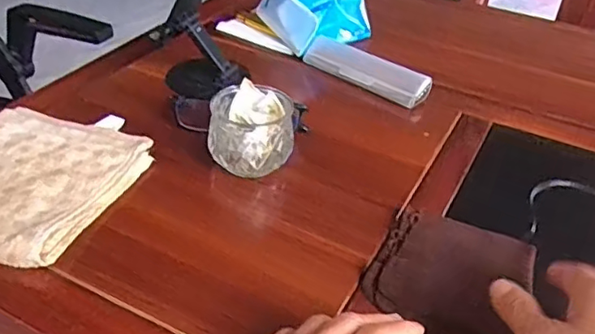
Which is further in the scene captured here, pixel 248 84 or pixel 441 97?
pixel 441 97

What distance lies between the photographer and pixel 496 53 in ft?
2.516

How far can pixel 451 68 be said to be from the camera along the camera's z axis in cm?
73.6

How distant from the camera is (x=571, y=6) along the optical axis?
1.395m

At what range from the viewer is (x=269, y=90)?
0.520 metres

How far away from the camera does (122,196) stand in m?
0.485

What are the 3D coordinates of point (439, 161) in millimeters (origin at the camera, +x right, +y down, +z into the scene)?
(136, -5, 562)

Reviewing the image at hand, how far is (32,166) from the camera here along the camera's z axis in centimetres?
49.0

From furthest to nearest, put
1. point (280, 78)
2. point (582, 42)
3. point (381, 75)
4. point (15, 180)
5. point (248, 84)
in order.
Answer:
1. point (582, 42)
2. point (280, 78)
3. point (381, 75)
4. point (248, 84)
5. point (15, 180)

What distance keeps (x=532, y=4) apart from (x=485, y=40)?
74.48 inches

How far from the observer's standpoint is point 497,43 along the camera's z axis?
2.604 feet

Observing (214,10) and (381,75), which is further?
(214,10)

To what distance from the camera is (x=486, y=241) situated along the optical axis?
46.8 centimetres

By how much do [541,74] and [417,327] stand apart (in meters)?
0.497

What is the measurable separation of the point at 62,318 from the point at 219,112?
0.215 metres

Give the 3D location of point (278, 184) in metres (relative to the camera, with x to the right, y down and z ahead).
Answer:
(-0.018, 0.016, 0.537)

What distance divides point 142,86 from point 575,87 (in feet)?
1.682

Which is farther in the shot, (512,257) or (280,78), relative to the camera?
(280,78)

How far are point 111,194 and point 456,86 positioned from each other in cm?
43.3

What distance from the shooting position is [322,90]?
0.704 metres

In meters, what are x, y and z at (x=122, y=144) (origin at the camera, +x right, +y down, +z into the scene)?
(-0.156, -0.020, 0.517)

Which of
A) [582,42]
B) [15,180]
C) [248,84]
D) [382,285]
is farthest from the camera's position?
[582,42]

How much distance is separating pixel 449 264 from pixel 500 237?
0.056 m
